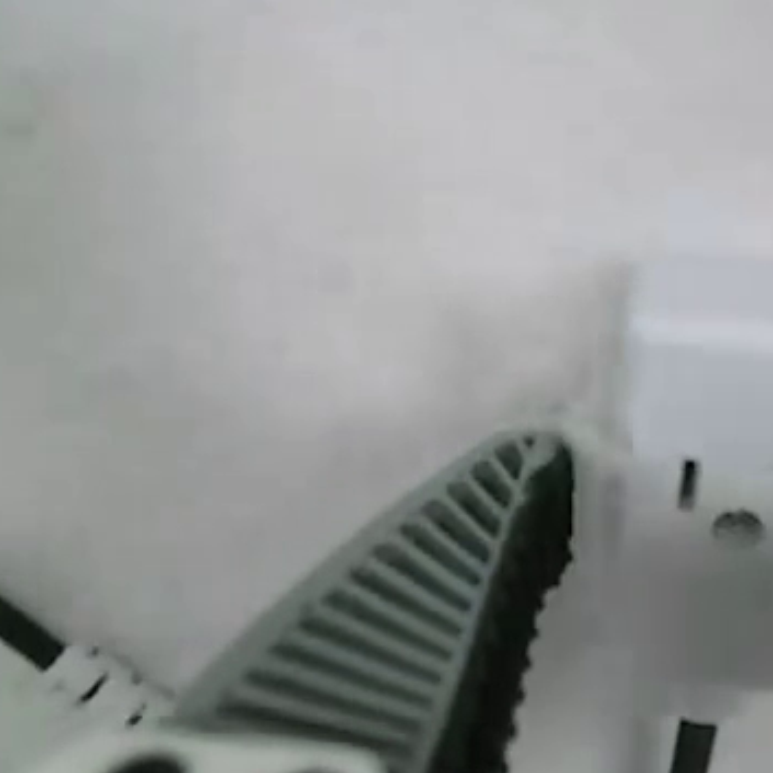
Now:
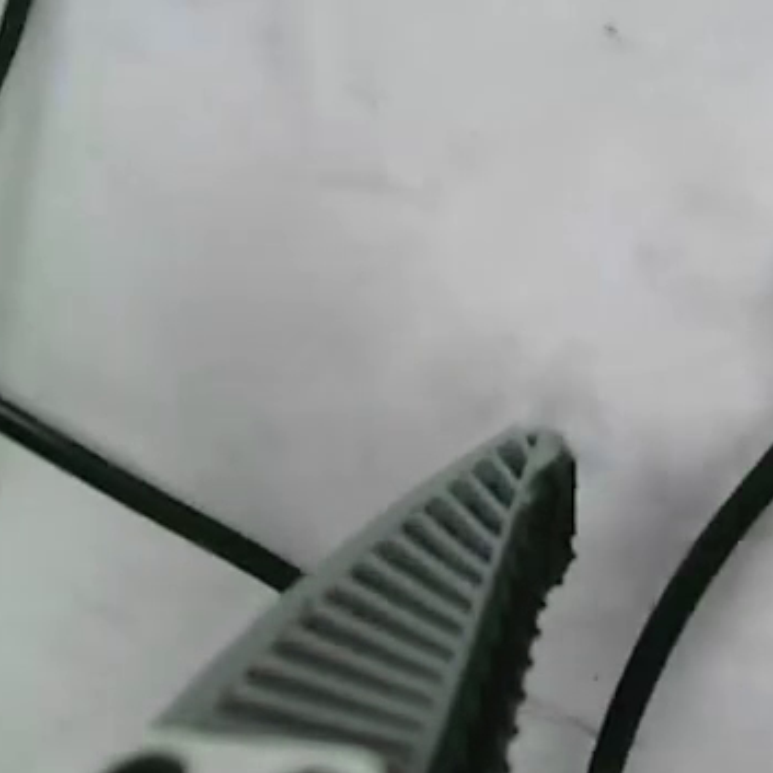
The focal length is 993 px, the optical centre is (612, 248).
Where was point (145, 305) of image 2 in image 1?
out of view
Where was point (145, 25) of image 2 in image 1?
out of view
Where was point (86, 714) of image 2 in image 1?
out of view
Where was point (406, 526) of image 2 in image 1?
on the gripper
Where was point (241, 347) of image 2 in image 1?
out of view
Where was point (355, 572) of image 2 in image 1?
on the gripper
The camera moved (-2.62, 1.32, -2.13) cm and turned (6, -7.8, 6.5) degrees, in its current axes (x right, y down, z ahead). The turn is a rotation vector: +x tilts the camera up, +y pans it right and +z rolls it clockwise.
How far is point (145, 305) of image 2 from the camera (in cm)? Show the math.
Match in image 1: out of view, so can't triangulate
Depth by eye ≈ 16.0 cm
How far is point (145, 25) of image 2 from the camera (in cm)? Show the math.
Match in image 1: out of view, so can't triangulate
Depth by eye ≈ 14.6 cm
